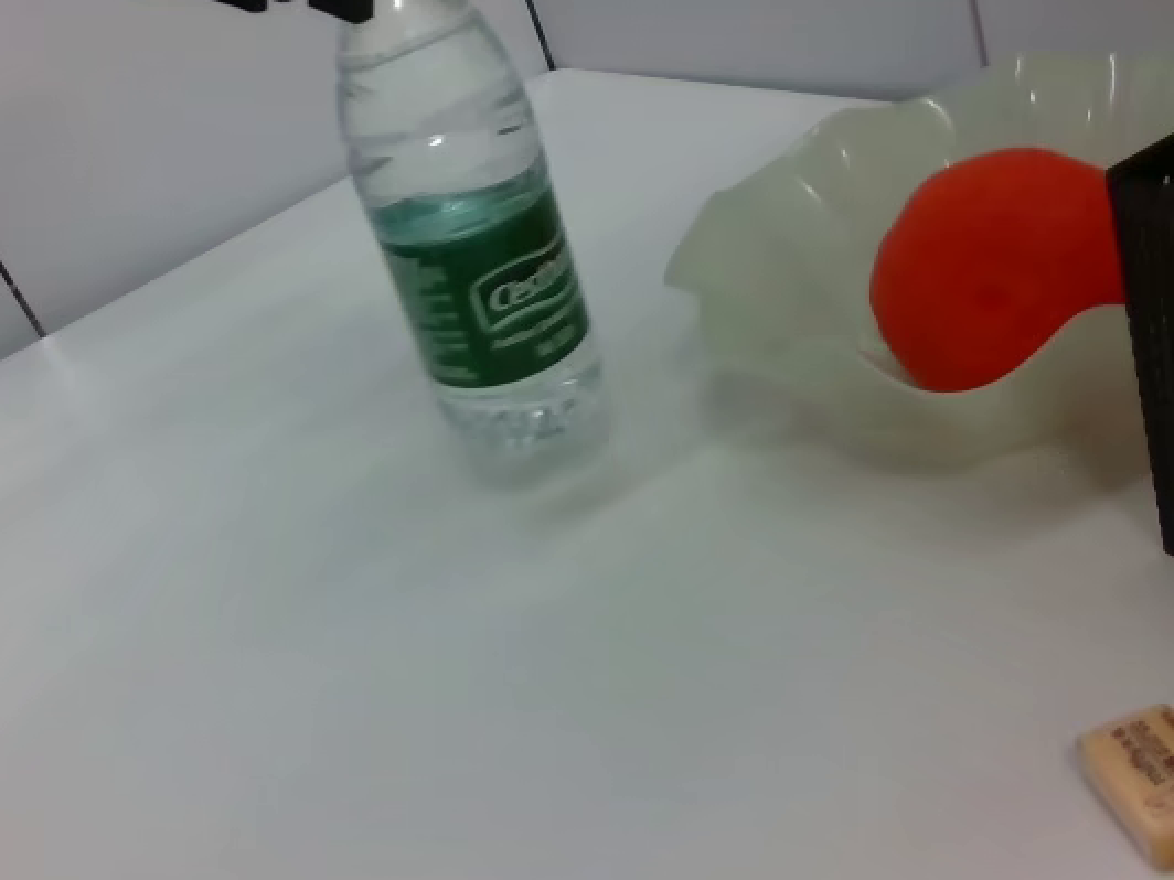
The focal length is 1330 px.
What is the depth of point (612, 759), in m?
0.362
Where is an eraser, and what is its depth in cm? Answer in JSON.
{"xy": [1126, 757], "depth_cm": 28.9}
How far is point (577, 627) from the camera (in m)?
0.417
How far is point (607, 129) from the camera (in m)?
0.817
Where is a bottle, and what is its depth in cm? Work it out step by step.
Position in the image: (451, 175)
Edges: (364, 205), (543, 157)
Apparent size = sqrt((543 - 364)^2 + (205 - 157)^2) = 185 px
Physical size ≈ 5.9 cm
Distance from the camera = focal length * physical size / apparent size = 1330 * 5.9 / 185 = 42.4 cm
